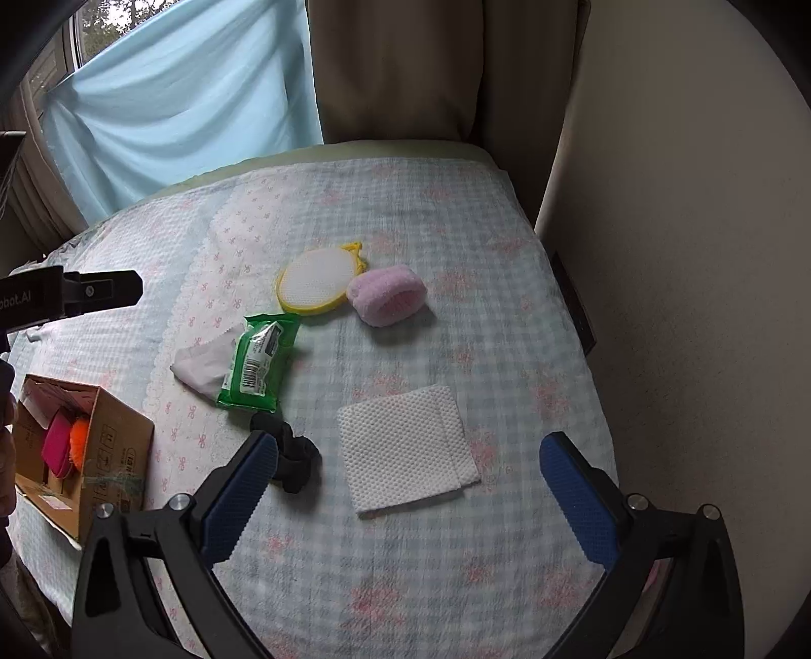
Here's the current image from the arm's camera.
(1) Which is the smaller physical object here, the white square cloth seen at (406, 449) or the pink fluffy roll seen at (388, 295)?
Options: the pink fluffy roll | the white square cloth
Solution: the pink fluffy roll
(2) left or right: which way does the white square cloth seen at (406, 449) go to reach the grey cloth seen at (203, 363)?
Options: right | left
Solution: left
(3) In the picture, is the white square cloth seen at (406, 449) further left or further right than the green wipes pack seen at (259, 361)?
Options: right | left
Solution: right
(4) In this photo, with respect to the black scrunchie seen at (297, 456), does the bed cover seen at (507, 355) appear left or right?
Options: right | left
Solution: right
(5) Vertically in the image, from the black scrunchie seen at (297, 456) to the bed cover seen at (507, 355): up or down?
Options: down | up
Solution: up
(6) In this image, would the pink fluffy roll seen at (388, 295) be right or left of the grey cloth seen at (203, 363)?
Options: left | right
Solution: right
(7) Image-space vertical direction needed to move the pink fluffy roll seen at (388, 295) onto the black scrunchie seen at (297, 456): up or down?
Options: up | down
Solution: down
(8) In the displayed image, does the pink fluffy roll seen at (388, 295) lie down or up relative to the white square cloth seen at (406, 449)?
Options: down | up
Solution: up
